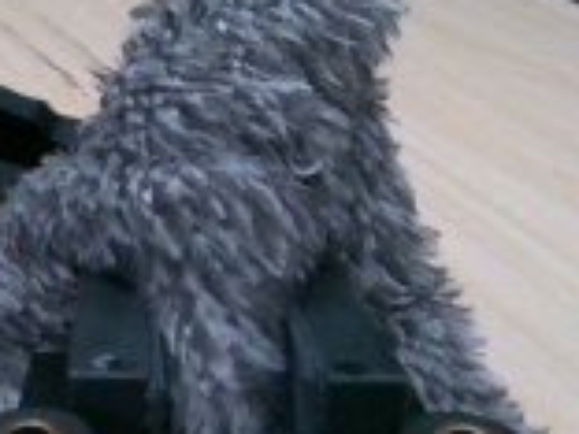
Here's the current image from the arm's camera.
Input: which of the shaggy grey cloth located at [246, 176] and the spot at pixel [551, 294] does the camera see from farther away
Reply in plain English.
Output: Out of the shaggy grey cloth located at [246, 176] and the spot at pixel [551, 294], the one further from the camera is the spot at pixel [551, 294].
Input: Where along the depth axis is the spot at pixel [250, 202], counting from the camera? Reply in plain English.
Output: Measured from the camera, the spot at pixel [250, 202] is 0.085 meters away.
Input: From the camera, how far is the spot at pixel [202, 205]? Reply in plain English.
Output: Relative to the camera, the spot at pixel [202, 205] sits at a depth of 0.084 meters.
